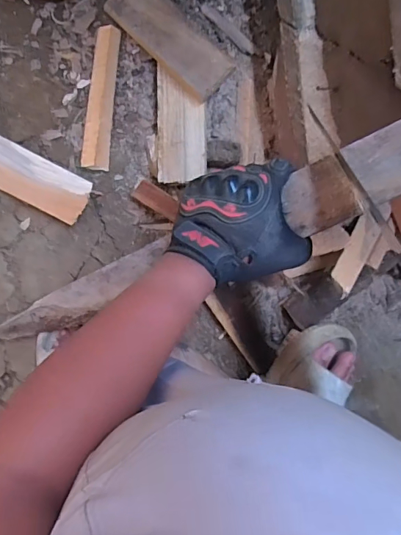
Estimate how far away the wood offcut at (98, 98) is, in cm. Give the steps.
Edge pixels: (107, 24), (94, 170)
Real size ≈ 18.7 cm
Apparent size = √((107 - 94)² + (170 - 24)²) = 147 px
Focal length ≈ 450 px
Depth = focal length × real size / apparent size = 450 × 18.7 / 147 = 57.2 cm
